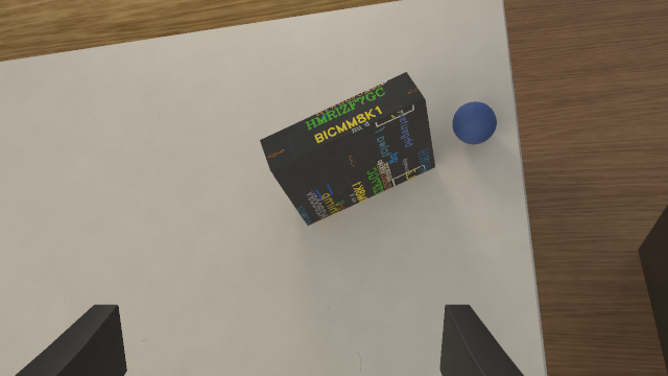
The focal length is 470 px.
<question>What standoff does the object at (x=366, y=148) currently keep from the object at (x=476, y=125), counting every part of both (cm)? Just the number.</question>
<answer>3.1</answer>
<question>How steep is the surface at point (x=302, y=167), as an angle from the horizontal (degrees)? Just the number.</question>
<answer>90</answer>
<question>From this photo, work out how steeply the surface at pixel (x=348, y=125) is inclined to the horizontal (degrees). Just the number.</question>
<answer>0</answer>
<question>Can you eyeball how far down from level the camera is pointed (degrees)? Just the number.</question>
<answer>55</answer>
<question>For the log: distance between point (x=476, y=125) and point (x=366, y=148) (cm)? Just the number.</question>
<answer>11.5</answer>
